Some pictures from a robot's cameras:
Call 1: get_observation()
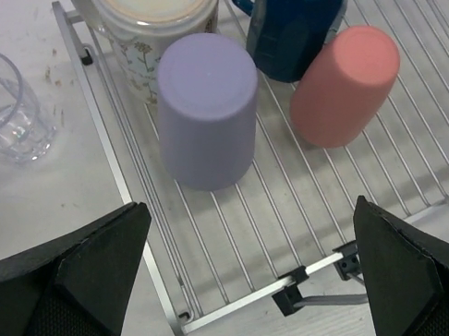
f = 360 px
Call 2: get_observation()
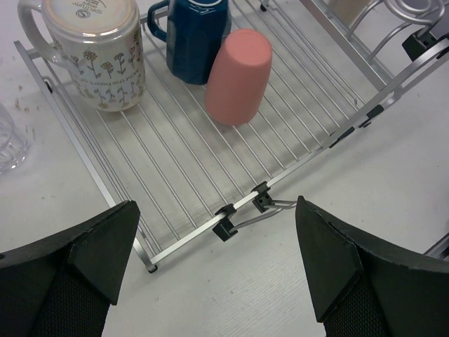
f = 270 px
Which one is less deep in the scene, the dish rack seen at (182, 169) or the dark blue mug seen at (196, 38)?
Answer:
The dark blue mug is closest.
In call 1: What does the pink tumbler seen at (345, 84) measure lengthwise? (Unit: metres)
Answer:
I'd say 0.121 meters.
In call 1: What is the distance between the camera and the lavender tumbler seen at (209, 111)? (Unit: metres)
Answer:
Roughly 0.207 meters.
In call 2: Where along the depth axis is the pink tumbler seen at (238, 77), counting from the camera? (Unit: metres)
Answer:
Close to 0.295 meters.
